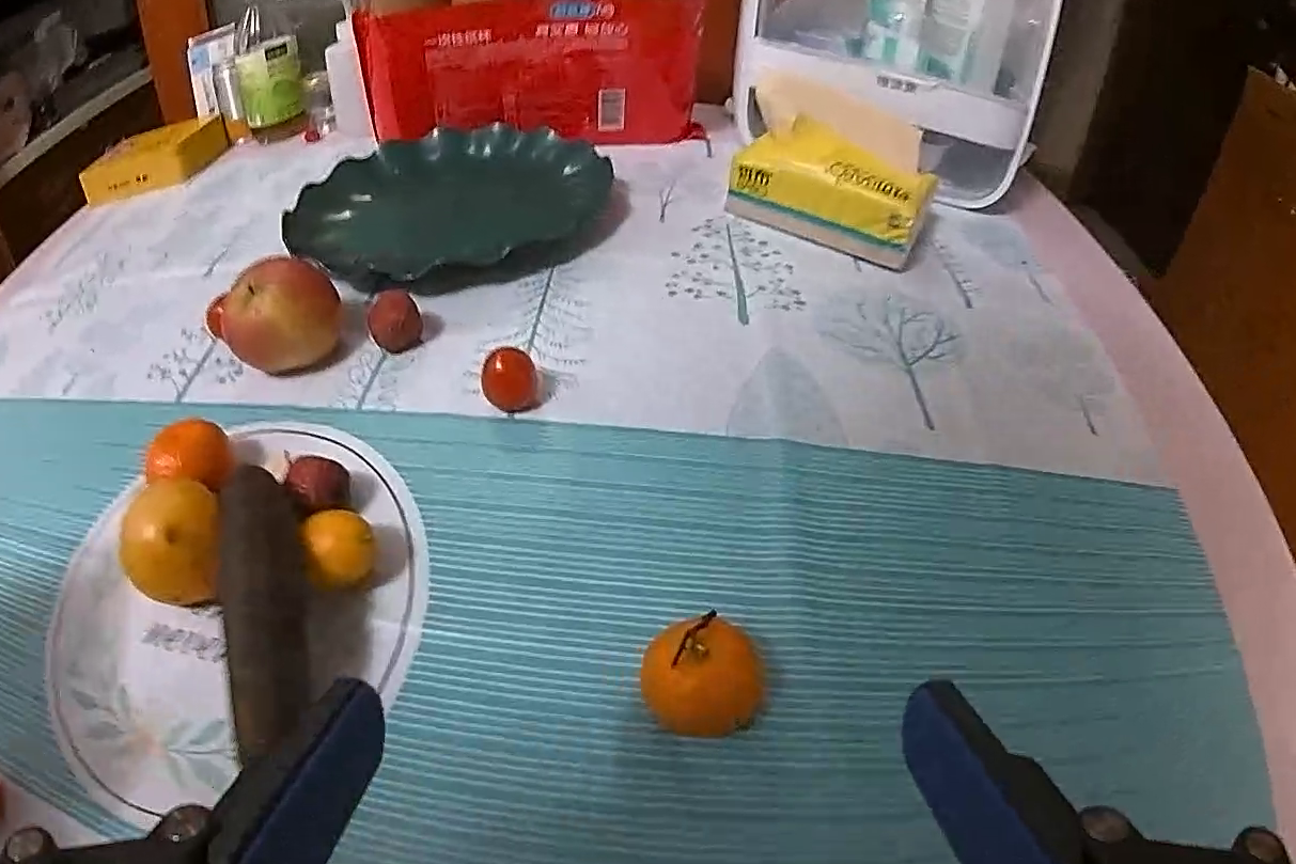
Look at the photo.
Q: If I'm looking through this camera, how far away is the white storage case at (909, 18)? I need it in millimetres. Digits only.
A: 400
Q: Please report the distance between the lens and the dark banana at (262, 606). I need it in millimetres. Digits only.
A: 191
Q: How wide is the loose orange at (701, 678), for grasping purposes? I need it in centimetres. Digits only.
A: 4.0
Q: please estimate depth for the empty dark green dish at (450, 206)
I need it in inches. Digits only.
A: 17.1
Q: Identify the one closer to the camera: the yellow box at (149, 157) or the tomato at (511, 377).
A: tomato
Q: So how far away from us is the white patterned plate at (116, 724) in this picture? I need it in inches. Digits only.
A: 7.6
